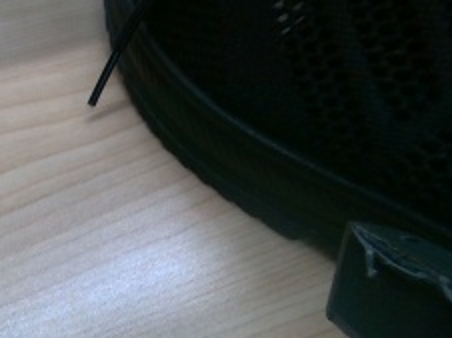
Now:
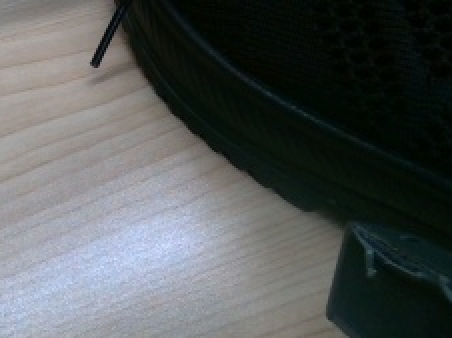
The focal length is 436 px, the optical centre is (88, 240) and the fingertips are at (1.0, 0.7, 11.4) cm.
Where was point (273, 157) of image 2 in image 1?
[258, 189]
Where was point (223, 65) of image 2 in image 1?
[209, 105]
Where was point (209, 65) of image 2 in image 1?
[196, 105]
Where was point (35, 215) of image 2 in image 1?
[36, 244]
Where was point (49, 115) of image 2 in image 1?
[49, 150]
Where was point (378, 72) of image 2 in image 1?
[347, 116]
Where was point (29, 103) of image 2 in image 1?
[30, 139]
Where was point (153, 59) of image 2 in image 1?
[145, 98]
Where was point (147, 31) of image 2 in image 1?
[139, 72]
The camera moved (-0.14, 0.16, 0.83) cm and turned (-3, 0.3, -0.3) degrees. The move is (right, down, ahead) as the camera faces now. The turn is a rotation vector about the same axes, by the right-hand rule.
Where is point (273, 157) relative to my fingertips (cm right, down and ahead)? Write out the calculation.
In image 1: (258, 189)
Lens distortion: small
Without the rotation = (258, 189) rotated by (3, -0.3, 0.3) degrees = (257, 167)
Shift in x = 257 - 273 = -16 px
Pixels from centre = 257 - 88 = 169 px
Depth = (focal length · move right - pixels from centre · move ahead) / shift = (436 · (-0.14) - 169 · 0.83) / (-16) = (-61.04 - 140.27) / (-16) = -201.31 / (-16) = 12.6 cm
Right of the camera = (x - centre x) · depth / focal length = (273 - 88) · 12.6 / 436 = 5.3 cm
Down from the camera = (y - centre y) · depth / focal length = (157 - 240) · 12.6 / 436 = -2.4 cm
Offset = (right, down, depth) - fingertips = (5.3, -2.4, 12.6) - (1.0, 0.7, 11.4) = (4.3, -3.1, 1.2) cm
Is that point where the fingertips would close? no
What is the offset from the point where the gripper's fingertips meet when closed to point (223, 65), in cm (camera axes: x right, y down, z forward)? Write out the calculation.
In image 1: (209, 105)
Lens distortion: small, but the point shifts too little to triangulate reliably
Estimated depth ≈ 12.3 cm
Right of the camera = (x - centre x) · depth / focal length = (223 - 88) · 12.3 / 436 = 3.8 cm
Down from the camera = (y - centre y) · depth / focal length = (65 - 240) · 12.3 / 436 = -4.9 cm
Offset = (right, down, depth) - fingertips = (3.8, -4.9, 12.3) - (1.0, 0.7, 11.4) = (2.8, -5.6, 0.9) cm
Is that point where the fingertips would close? no
